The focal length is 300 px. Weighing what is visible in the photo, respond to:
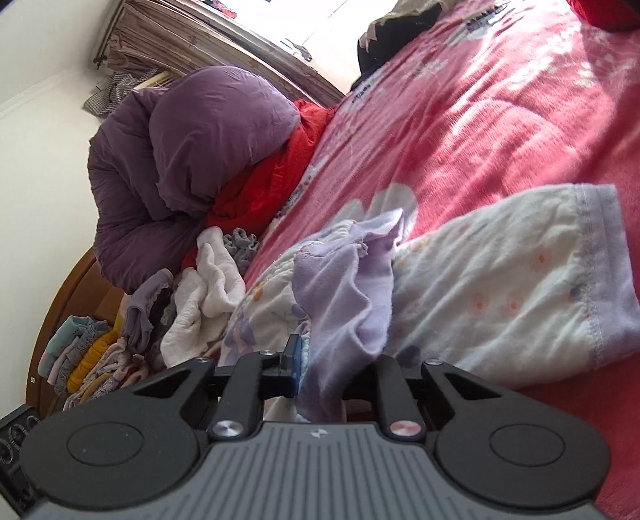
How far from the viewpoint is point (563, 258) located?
0.10 m

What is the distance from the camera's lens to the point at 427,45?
55.0 centimetres

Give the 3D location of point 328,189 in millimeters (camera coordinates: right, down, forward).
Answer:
(14, -115, 480)

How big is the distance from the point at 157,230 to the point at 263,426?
95.5cm

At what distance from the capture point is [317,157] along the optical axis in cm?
73.3

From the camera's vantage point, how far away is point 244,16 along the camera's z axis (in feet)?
7.87

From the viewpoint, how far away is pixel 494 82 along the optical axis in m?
0.25

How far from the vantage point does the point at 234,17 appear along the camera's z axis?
2.24 m

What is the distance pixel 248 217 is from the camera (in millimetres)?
695

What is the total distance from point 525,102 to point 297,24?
3469 millimetres

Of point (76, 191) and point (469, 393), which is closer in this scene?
point (469, 393)

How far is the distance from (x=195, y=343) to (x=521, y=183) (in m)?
0.54

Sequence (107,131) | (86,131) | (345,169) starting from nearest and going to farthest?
(345,169) → (107,131) → (86,131)

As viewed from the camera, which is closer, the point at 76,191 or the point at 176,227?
the point at 176,227

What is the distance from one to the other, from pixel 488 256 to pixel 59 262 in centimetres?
176.5

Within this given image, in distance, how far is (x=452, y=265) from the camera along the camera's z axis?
0.17 m

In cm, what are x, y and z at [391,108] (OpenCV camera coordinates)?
(12.5, -26.5, 46.8)
